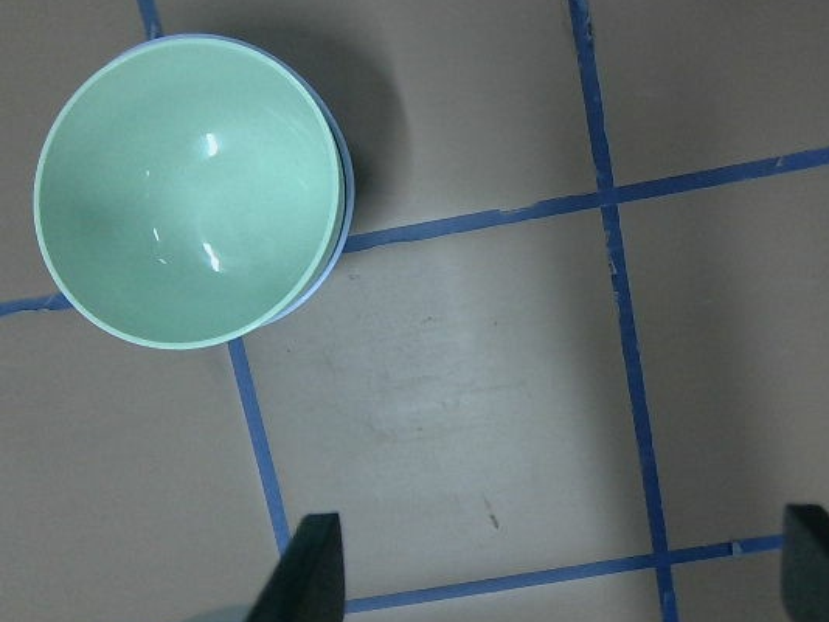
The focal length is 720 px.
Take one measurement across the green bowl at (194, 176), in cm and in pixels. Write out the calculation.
Physical size ≈ 15.6 cm
Edges: (47, 262), (333, 119)
Size in the image = sqrt((333 - 47)^2 + (262 - 119)^2) = 320 px
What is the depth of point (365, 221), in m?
0.431
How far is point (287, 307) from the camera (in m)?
0.365
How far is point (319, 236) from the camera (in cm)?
40.6
